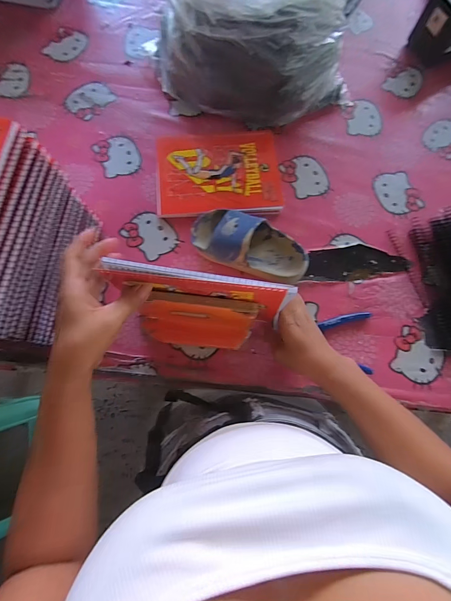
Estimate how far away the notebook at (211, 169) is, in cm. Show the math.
Opposite edges: (156, 179), (280, 172)
True span across the line of sight ≈ 20.5 cm
Apparent span = √((280 − 156)² + (179 − 172)²) = 124 px
Focal length ≈ 310 px
Depth = focal length × true span / apparent span = 310 × 20.5 / 124 = 51.2 cm
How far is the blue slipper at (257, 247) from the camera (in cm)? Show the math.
Opposite edges: (193, 223), (308, 265)
True span across the line of sight ≈ 18.0 cm
Apparent span = √((308 − 193)² + (265 − 223)²) = 122 px
Depth = focal length × true span / apparent span = 310 × 18.0 / 122 = 45.7 cm
